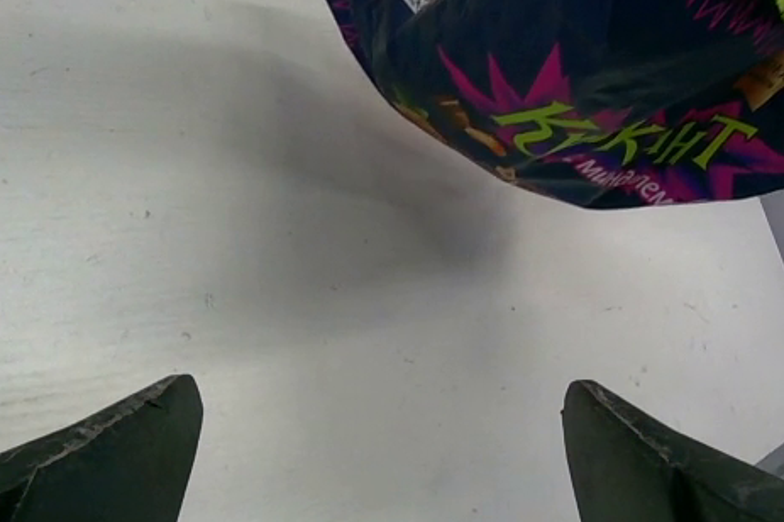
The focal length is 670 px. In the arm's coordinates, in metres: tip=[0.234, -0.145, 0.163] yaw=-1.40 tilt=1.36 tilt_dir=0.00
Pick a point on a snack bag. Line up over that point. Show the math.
Snack bag: pixel (639, 58)
Going straight down, the gripper lands at: (152, 480)
Gap right in the image ~ 0.061 m
Gap up in the image ~ 0.104 m
Image right, in the arm's axes = (cos(yaw), sin(yaw)) = (cos(-1.40), sin(-1.40)) = (0.170, -0.985)
Image up, in the arm's axes = (-sin(yaw), cos(yaw)) = (0.985, 0.170)
Move = gap right * image right + gap up * image up = 0.061 * (0.170, -0.985) + 0.104 * (0.985, 0.170) = (0.113, -0.042) m
New position = tip + move = (0.234, -0.145) + (0.113, -0.042) = (0.347, -0.187) m
Distance to move = sqrt(0.113**2 + (-0.042)**2) = 0.121 m
Already lined up (within 0.02 m)? 0.121 >= 0.02, so no
